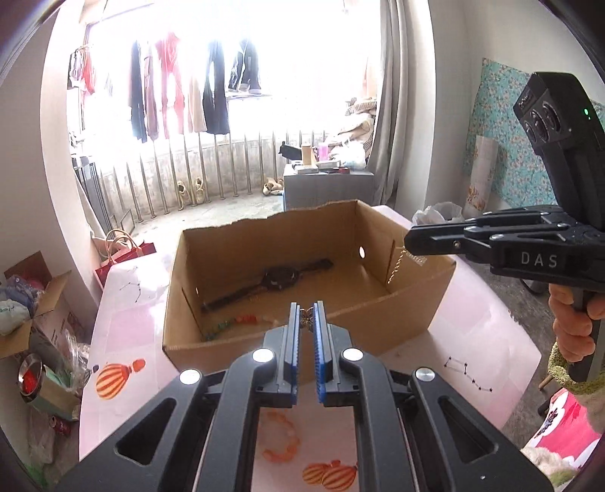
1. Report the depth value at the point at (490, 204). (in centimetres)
Approximately 142.0 centimetres.
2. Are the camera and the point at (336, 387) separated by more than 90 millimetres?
No.
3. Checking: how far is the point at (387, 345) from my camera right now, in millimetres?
Close to 257 millimetres.
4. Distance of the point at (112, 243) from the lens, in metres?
The camera is 0.926 metres from the point at (112, 243).
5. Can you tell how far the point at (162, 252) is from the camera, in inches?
Roughly 19.4 inches.
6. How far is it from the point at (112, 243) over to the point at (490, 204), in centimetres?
roughly 262.0 centimetres
